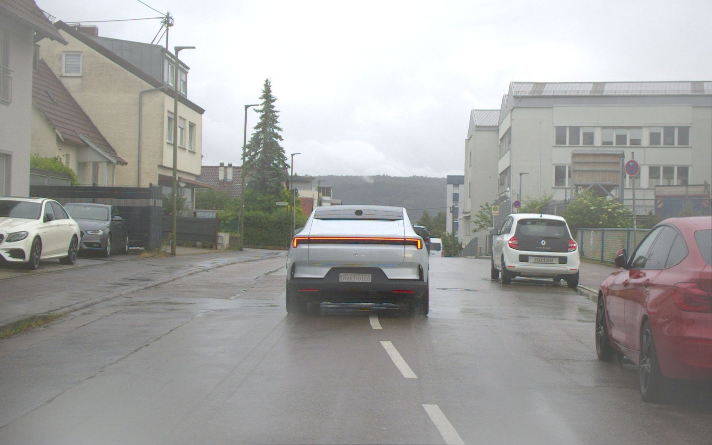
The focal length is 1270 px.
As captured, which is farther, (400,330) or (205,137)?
(205,137)

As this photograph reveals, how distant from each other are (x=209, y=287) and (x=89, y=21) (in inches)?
1552

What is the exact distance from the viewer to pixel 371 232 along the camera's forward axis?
651 inches

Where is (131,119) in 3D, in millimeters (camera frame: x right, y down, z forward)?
(-9522, -4217, 54588)

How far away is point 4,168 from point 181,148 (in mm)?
23250

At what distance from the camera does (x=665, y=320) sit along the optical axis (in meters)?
9.75

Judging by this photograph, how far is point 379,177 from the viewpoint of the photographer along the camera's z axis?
16458 millimetres

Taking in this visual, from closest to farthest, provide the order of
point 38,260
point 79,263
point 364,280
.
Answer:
point 364,280 → point 38,260 → point 79,263

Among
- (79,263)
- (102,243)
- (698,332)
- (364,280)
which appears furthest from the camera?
(102,243)

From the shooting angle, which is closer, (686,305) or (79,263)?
(686,305)

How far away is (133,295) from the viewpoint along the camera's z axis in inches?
812

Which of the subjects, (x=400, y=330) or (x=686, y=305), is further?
(x=400, y=330)

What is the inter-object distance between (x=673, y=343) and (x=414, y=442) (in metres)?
2.39

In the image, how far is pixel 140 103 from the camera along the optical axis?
54.6 m

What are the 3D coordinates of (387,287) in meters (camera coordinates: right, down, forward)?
(0.44, 0.89, 16.35)

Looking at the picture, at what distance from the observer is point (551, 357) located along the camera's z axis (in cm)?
1292

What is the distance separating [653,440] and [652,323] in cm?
164

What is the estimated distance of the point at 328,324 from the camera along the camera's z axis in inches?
641

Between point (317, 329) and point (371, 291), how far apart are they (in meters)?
0.88

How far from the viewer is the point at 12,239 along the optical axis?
81.6ft

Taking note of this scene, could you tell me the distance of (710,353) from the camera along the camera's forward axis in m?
9.11

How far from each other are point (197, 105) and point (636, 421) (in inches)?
2066

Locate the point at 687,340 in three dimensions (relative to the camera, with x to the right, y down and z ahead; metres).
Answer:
(2.44, 0.89, 9.28)
